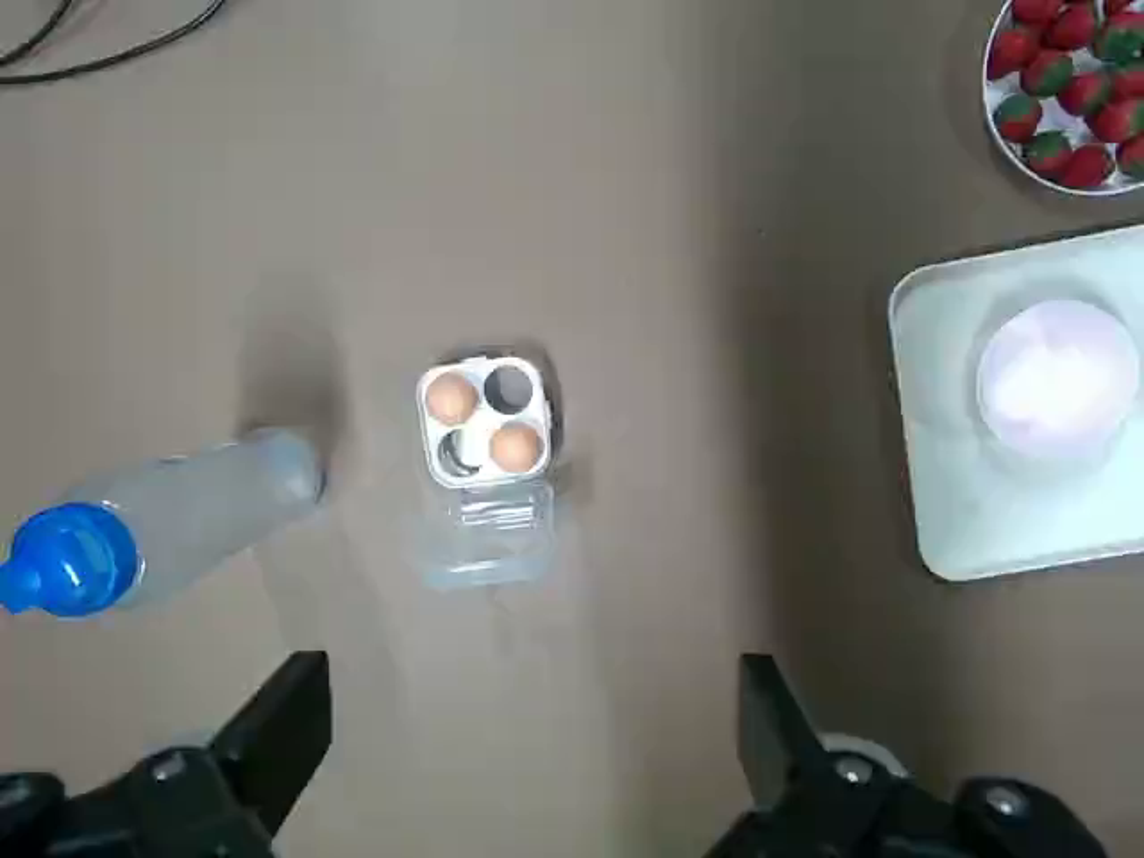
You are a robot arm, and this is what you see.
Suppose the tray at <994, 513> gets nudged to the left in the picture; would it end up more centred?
yes

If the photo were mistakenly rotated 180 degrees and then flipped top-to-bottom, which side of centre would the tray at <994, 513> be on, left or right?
left

